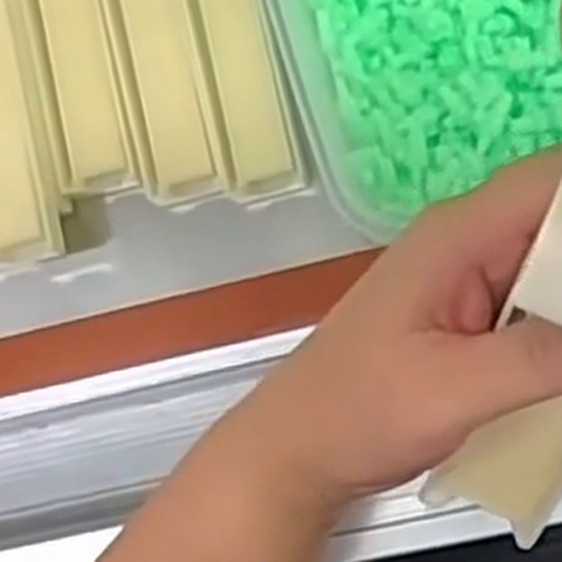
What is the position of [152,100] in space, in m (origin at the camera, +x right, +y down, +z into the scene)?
(-0.057, -0.080, 0.518)

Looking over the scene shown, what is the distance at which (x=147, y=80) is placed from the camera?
51.8 cm

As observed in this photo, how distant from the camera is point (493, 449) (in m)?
0.32

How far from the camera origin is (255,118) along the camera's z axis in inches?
20.54

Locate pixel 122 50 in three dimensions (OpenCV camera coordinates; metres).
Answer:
(-0.071, -0.103, 0.521)

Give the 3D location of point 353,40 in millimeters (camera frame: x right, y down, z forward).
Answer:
(30, -98, 472)

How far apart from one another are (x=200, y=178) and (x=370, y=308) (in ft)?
0.82

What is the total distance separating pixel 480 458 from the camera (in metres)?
0.32

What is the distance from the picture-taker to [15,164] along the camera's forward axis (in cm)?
50.9

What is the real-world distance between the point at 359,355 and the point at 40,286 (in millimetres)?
334

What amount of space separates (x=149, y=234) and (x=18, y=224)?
9.1 centimetres

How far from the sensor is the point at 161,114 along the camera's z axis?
517mm

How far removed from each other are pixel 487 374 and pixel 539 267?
4.5 centimetres

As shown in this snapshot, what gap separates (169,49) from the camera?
51.4cm

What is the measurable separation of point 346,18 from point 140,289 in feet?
0.60

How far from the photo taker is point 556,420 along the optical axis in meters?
0.31

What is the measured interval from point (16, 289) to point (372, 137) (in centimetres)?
22.1

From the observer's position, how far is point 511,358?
25.5cm
